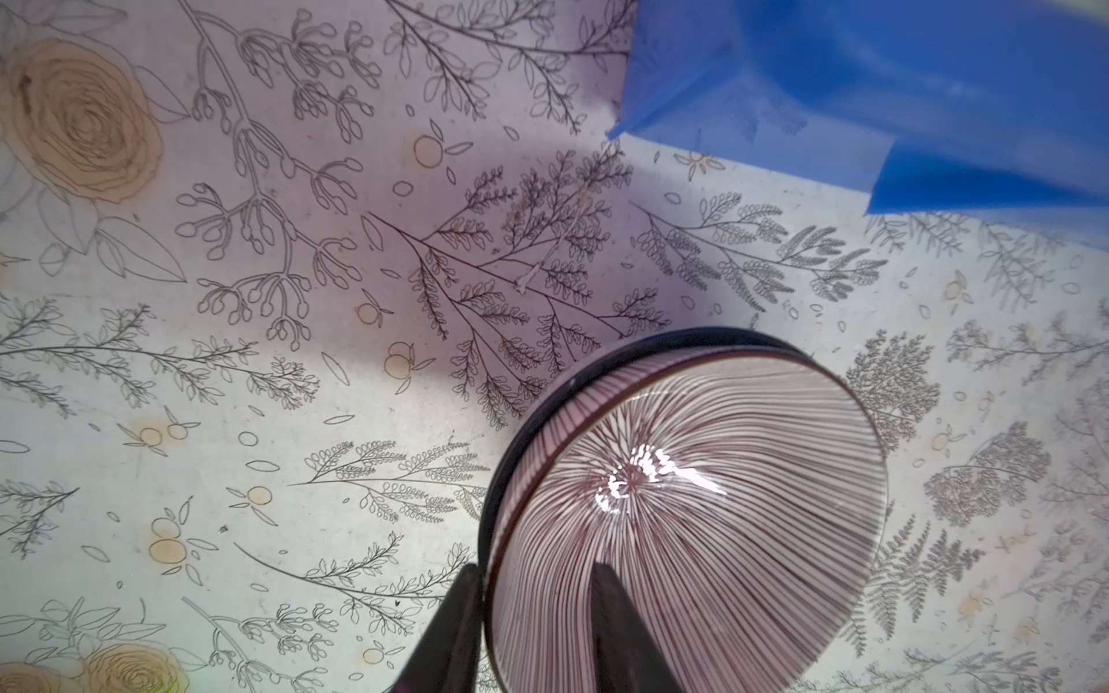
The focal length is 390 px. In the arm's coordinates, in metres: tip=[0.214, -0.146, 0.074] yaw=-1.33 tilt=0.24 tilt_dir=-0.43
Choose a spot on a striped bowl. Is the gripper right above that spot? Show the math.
Striped bowl: at (695, 468)
Where the gripper would land: (509, 447)
Offset right in the image ≈ 0.062 m
Offset up in the image ≈ 0.005 m (measured parallel to the ground, though from here the point appears below the landing spot)
Image right, in the arm's axes = (cos(yaw), sin(yaw)) = (cos(-1.33), sin(-1.33)) = (0.238, -0.971)
Image up, in the arm's axes = (-sin(yaw), cos(yaw)) = (0.971, 0.238)
Move = offset right · image right + offset up · image up = 0.062 · (0.238, -0.971) + 0.005 · (0.971, 0.238) = (0.020, -0.059) m
Target = tip + move = (0.214, -0.146) + (0.020, -0.059) = (0.234, -0.205) m
Distance to move = √(0.020² + (-0.059)²) = 0.062 m
Lined up (within 0.02 m)? 0.062 ≥ 0.02, so no
